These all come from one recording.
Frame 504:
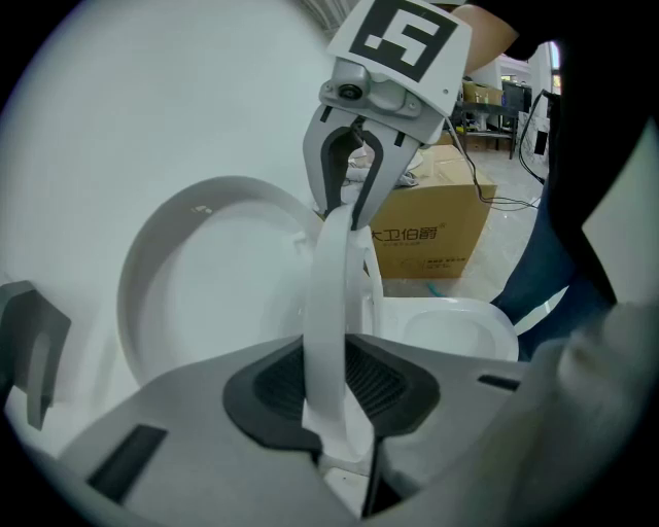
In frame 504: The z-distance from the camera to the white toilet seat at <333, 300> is 0.090 meters.
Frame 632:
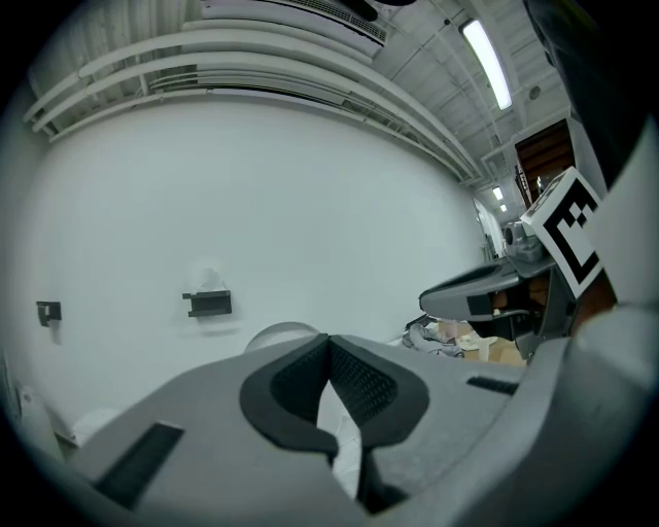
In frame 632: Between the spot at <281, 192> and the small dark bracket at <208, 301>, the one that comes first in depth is the small dark bracket at <208, 301>.
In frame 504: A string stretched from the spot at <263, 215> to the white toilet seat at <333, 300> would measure 0.196 meters.
